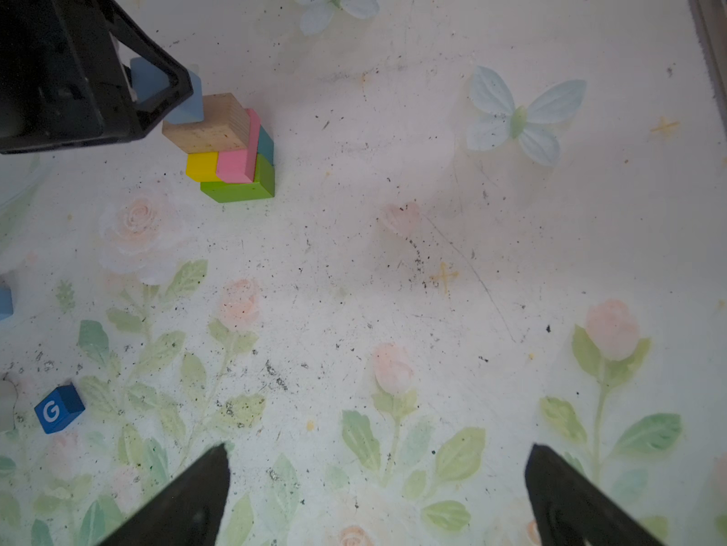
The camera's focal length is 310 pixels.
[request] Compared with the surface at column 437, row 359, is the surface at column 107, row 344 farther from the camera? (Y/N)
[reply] Y
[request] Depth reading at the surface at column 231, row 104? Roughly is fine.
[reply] That's 0.26 m.
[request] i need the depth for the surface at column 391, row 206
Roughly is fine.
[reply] Its depth is about 0.30 m.
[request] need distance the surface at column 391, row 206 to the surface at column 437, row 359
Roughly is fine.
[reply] approx 0.14 m
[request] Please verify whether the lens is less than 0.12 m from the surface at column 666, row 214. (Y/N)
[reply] N
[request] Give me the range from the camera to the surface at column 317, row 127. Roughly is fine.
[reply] Approximately 0.33 m.
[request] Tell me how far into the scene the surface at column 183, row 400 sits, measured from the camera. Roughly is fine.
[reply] Somewhere near 0.30 m.
